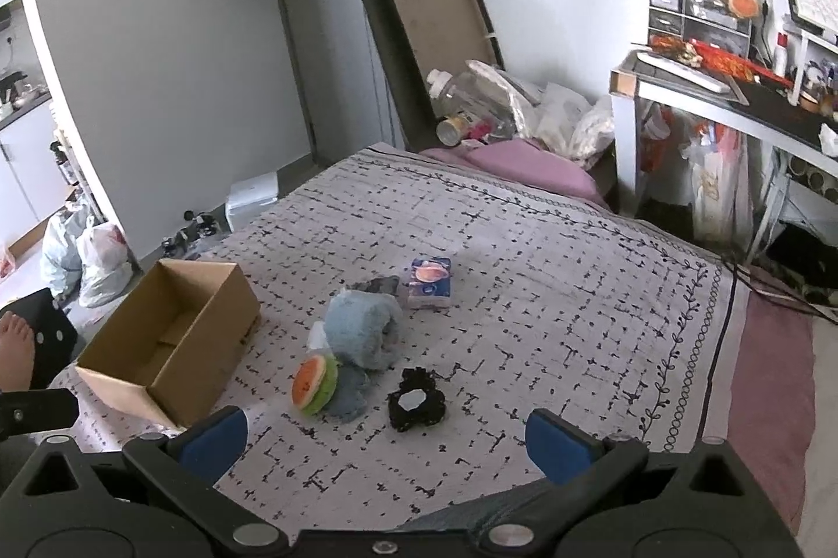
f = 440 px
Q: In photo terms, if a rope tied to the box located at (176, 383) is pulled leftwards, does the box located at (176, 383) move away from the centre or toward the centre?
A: away from the centre
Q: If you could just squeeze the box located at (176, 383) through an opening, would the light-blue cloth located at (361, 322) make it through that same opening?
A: yes
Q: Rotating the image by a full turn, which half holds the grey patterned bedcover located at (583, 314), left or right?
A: right
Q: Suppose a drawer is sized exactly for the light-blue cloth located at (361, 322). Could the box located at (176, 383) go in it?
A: no
